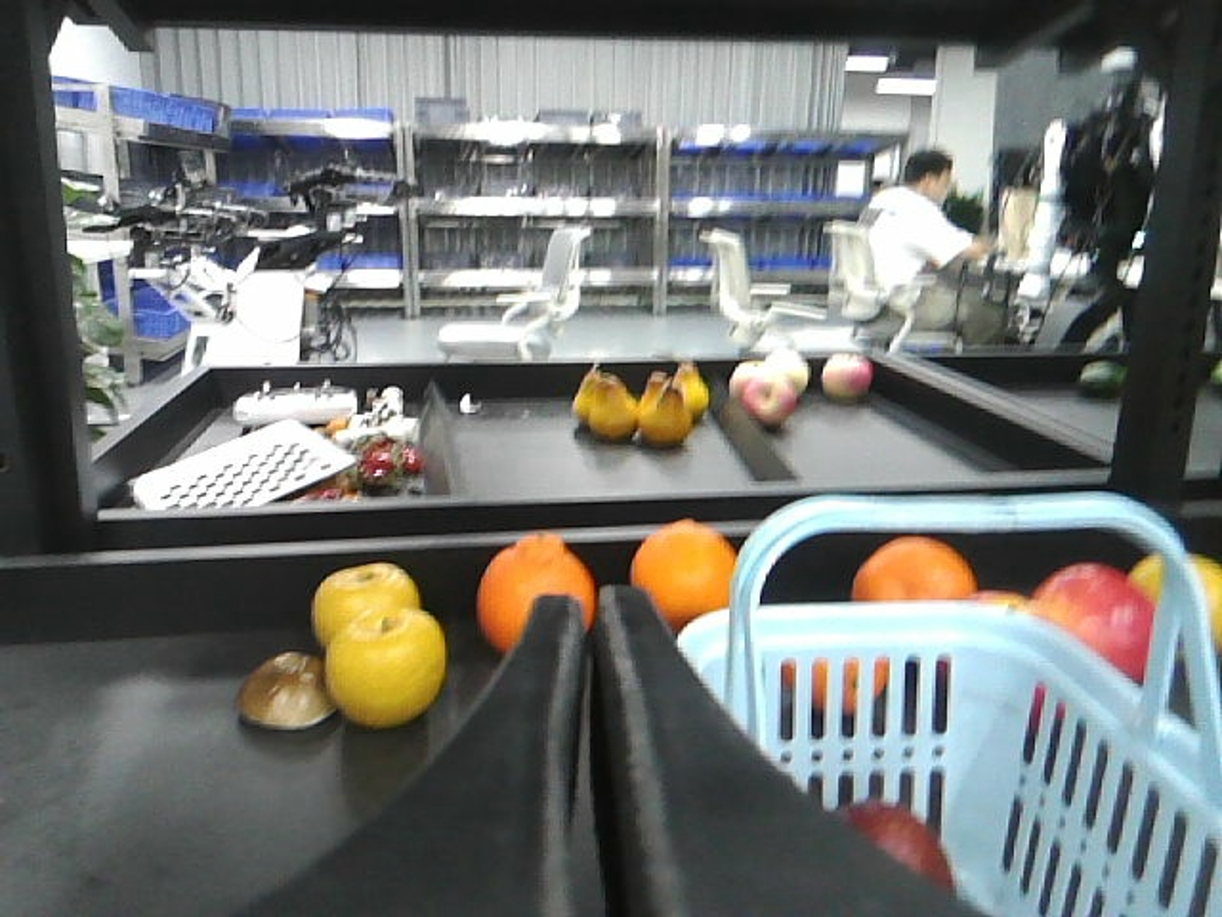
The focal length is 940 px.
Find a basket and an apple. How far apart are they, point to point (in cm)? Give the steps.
Basket: pixel (1072, 797), depth ≈ 44.8 cm
Apple: pixel (371, 587), depth ≈ 70.9 cm
Gap across the image ≈ 39.5 cm
Depth gap = 70.9 − 44.8 = 26.1 cm
Straight-line distance = √(gap across the image² + depth gap²) = √(39.5² + 26.1²) = 47.3 cm
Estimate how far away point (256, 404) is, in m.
1.32
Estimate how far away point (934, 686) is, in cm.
49.4
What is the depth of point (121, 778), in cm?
58.2
